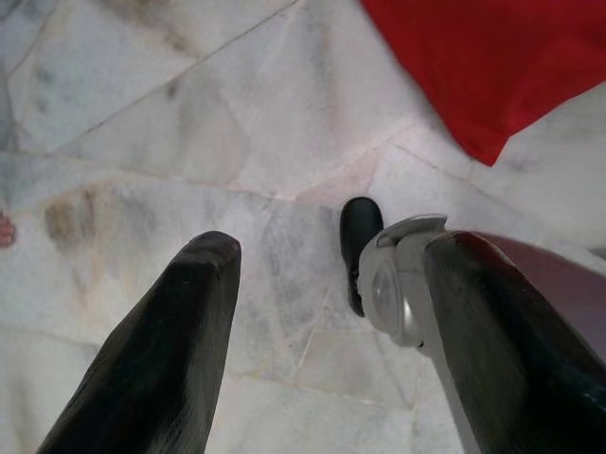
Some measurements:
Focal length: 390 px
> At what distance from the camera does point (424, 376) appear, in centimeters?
Roughly 64.2 cm.
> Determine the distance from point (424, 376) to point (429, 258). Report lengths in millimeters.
Roughly 615 mm.
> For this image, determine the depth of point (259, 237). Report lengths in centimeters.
Roughly 64.0 cm.
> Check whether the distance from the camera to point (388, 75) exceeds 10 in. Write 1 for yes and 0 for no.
1
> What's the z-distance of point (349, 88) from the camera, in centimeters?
Roughly 61.1 cm.
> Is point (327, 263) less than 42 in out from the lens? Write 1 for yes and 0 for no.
1
